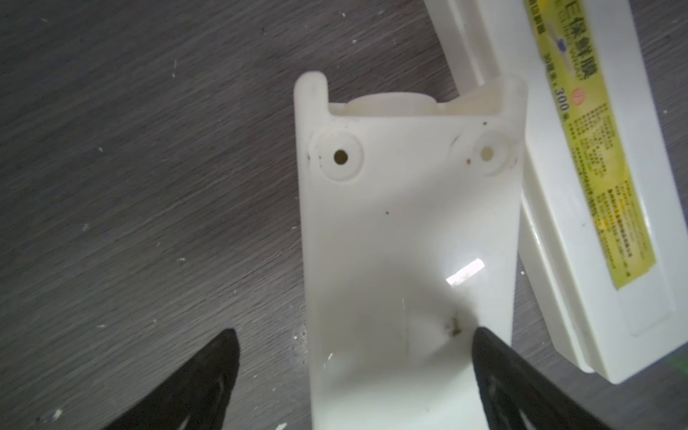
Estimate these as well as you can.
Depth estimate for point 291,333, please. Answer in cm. roughly 15.5 centimetres
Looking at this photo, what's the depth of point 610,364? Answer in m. roughly 0.139 metres
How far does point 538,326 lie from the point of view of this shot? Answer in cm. roughly 17.2 centimetres
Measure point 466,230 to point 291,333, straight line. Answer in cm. roughly 12.6 centimetres
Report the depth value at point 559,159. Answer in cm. roughly 12.2 centimetres
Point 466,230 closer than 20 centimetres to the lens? yes
